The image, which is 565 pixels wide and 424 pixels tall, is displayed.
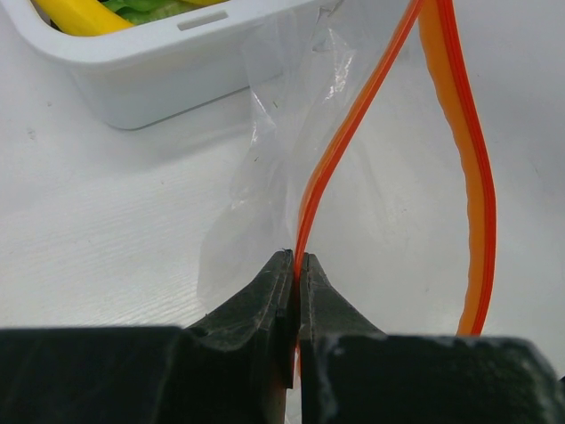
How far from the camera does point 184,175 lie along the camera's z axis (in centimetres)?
39.1

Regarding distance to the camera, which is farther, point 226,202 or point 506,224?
point 506,224

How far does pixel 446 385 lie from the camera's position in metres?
0.03

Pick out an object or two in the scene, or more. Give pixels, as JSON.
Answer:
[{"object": "zipper", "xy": [347, 132]}]

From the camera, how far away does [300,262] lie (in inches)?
5.08

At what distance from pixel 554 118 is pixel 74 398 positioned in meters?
0.65

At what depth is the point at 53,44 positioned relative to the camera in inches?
9.90

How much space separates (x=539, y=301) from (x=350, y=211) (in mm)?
241

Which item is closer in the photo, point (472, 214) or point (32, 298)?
point (32, 298)

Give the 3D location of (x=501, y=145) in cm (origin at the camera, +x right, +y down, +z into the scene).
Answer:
(28.5, -8.6, 48.1)

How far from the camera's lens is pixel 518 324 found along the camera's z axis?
39.9 cm

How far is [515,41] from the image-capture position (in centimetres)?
55.8

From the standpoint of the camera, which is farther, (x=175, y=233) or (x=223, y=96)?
(x=223, y=96)

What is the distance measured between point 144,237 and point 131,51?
0.547ft

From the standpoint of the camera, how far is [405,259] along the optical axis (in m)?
0.40

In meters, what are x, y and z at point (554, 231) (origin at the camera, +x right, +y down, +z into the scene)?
(0.337, 0.024, 0.451)

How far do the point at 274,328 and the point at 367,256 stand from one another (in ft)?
1.06

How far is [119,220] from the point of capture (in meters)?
0.36
